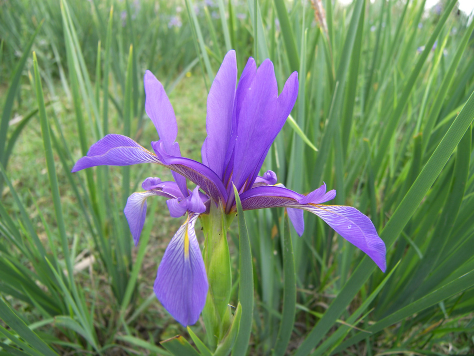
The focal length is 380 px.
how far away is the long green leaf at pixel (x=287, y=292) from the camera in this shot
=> It's about 170 mm away.
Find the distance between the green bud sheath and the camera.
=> Roughly 142 mm.
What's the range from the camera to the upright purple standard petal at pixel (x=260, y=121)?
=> It's about 138 mm away.
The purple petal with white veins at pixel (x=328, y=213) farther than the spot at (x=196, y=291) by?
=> Depth difference is 27 mm.
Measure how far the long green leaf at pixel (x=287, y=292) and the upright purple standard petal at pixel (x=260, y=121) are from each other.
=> I'd say 80 mm.
